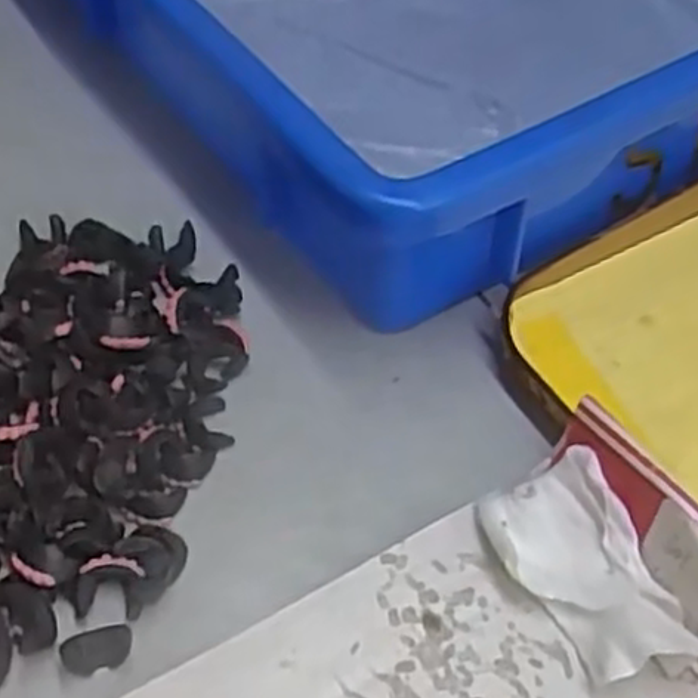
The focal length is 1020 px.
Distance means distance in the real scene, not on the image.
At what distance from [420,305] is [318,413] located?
0.046 metres

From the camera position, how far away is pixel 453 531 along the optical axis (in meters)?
0.253

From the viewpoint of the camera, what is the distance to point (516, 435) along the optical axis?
0.893ft

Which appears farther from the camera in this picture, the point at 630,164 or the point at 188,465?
the point at 630,164

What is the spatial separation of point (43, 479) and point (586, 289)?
6.47 inches

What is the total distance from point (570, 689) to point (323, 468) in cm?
8.0

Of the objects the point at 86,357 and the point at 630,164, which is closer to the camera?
the point at 86,357

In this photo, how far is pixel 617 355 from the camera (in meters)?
0.292

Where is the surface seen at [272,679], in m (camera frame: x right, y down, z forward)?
(-0.017, 0.073, 0.230)

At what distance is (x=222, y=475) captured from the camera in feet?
0.871

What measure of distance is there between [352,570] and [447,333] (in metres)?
0.081

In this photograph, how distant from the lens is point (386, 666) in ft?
0.766

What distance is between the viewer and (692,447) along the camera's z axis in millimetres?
275

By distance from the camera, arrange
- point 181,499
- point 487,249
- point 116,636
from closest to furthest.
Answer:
point 116,636 → point 181,499 → point 487,249

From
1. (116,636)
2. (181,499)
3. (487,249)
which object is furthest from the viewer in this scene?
(487,249)

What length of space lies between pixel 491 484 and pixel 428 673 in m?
0.052

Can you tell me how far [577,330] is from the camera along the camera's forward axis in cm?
29.8

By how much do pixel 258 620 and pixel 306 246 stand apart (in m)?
0.109

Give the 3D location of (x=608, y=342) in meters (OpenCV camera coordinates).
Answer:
(0.075, -0.002, 0.296)

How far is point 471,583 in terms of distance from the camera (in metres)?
0.246

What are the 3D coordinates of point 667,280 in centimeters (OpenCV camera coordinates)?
(9.7, -2.1, 31.1)

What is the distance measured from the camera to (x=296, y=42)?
392 millimetres

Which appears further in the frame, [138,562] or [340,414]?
[340,414]
